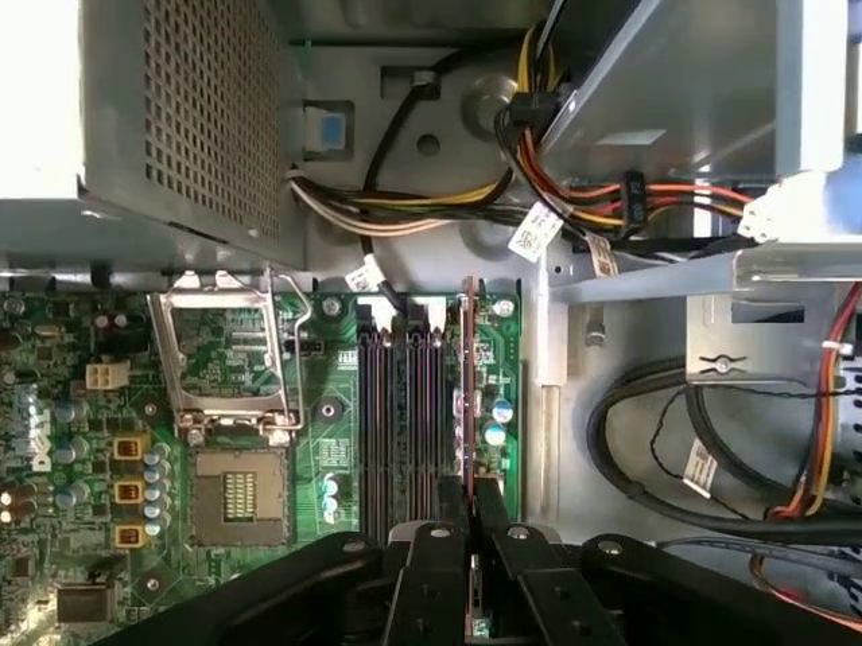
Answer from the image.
Relative to the open processor socket, is the green motherboard at pixel column 81, row 444 on the left or the right in the image? Answer: Left
Does the open processor socket come in wider than 10 centimeters? Answer: No
